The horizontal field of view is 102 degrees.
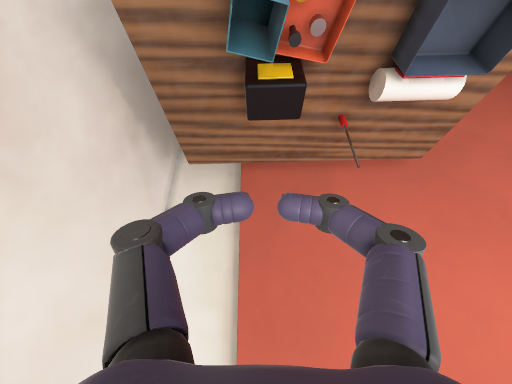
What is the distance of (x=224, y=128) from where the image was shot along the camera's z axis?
72.1 cm

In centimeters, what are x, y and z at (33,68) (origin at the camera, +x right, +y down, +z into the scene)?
(-44.6, -24.8, 41.3)

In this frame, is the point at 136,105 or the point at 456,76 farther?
the point at 136,105

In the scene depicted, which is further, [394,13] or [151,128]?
[151,128]

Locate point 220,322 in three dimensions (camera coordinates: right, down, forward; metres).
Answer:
(-0.128, 0.472, 0.744)

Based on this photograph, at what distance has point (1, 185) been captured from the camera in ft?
1.17

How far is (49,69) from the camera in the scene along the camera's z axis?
1.460 ft

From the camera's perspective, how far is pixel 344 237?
98 mm

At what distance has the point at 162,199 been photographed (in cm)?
95.9

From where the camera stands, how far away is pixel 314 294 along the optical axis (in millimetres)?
678

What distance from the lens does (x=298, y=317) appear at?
2.118 ft

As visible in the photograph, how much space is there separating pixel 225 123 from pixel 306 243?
1.703 feet

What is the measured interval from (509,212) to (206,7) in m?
1.26

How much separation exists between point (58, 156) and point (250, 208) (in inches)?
22.26

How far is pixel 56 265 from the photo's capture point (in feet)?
1.48

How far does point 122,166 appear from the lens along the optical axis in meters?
0.68

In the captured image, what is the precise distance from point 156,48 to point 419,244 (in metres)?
0.64

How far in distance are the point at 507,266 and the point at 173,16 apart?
1256 millimetres

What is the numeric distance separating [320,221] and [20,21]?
0.65 m

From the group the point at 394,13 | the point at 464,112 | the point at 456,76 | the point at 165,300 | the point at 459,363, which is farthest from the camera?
the point at 464,112

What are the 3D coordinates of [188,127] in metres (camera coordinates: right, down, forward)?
(-0.234, -0.224, 0.715)

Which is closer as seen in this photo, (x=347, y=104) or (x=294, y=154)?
(x=347, y=104)

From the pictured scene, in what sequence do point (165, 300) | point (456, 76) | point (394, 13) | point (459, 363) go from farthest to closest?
1. point (459, 363)
2. point (456, 76)
3. point (394, 13)
4. point (165, 300)
